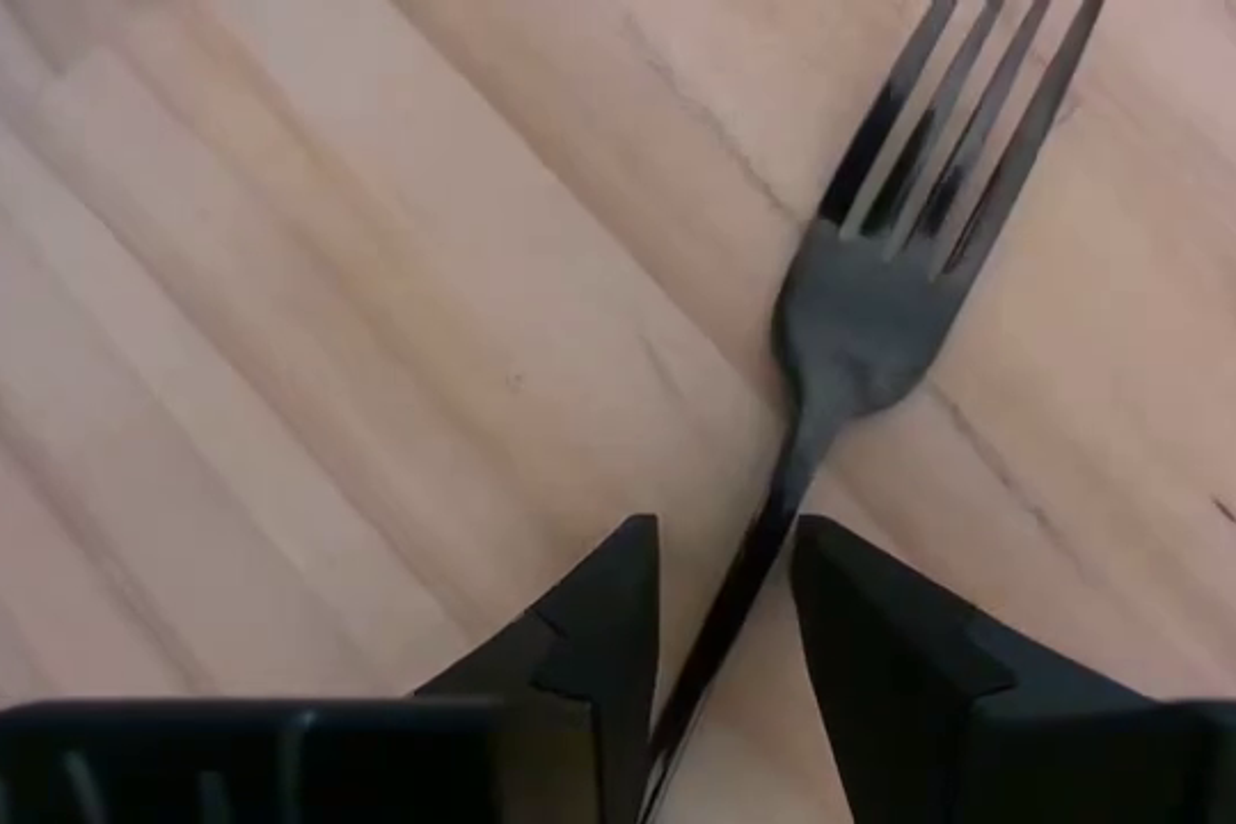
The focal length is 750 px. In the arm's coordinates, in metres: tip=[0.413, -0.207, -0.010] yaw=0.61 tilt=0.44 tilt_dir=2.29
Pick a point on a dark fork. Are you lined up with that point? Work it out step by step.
Dark fork: pixel (854, 367)
Spot straight below the gripper: (736, 542)
Offset right in the image: about 0.016 m
Offset up in the image: about 0.024 m
Image right, in the arm's axes = (cos(yaw), sin(yaw)) = (cos(0.61), sin(0.61)) = (0.820, 0.573)
Image up, in the arm's axes = (-sin(yaw), cos(yaw)) = (-0.573, 0.820)
Move = offset right * image right + offset up * image up = 0.016 * (0.820, 0.573) + 0.024 * (-0.573, 0.820) = (-0.001, 0.029) m
Goal = tip + move = (0.413, -0.207) + (-0.001, 0.029) = (0.412, -0.178) m
Distance to move = sqrt((-0.001)^2 + 0.029^2) = 0.029 m
Lined up (within 0.02 m)? 0.029 >= 0.02, so no
